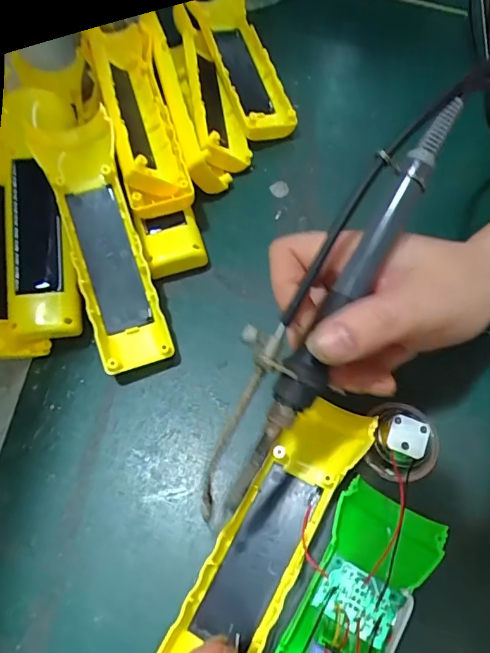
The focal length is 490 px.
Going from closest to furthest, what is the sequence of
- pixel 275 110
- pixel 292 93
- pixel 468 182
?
pixel 468 182 < pixel 275 110 < pixel 292 93

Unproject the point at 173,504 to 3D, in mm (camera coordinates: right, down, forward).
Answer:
(-41, 101, 276)

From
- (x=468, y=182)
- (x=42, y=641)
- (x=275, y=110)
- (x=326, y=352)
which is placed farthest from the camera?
(x=275, y=110)

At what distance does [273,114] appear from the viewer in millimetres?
394

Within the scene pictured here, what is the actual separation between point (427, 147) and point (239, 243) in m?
0.163

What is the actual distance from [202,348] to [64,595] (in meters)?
0.156

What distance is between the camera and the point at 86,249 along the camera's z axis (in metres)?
0.310

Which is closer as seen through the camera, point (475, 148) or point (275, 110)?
point (475, 148)

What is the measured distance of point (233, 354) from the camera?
311 mm

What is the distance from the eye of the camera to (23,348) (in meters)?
0.297

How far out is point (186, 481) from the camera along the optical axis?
0.279 m

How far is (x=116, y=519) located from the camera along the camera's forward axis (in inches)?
10.85

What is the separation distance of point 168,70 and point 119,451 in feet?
0.908

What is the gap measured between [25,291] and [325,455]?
8.02 inches

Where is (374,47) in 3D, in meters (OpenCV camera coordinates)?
(0.143, -0.308, 0.540)

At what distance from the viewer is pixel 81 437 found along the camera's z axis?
0.291 metres

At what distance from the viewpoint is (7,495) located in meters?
0.281

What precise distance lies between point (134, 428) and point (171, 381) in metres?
0.036

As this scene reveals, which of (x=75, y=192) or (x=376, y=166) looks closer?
(x=376, y=166)

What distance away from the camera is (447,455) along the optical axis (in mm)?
282

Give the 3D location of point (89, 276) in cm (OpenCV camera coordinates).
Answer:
(-9.8, -3.2, 30.8)

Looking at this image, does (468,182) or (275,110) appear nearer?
(468,182)

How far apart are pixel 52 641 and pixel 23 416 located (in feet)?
0.403
